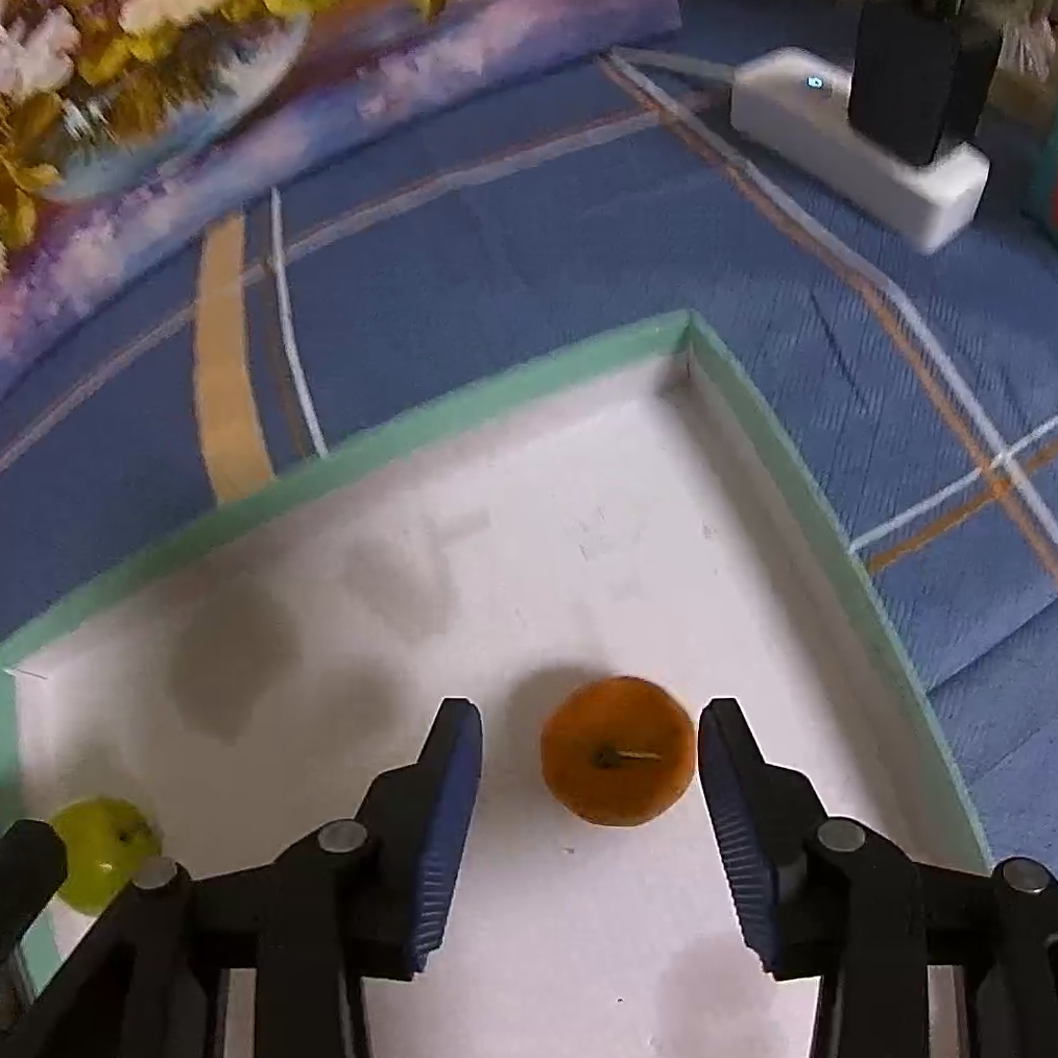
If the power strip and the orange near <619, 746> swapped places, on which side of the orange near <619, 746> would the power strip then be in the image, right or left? Left.
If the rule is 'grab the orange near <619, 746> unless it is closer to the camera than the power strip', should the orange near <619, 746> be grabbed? No.
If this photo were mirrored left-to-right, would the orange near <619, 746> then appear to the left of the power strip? No.
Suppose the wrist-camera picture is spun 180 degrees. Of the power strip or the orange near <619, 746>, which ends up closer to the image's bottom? The power strip.
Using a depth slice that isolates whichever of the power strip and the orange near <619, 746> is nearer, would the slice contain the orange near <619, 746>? Yes.
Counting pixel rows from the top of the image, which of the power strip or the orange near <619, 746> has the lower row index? The power strip.
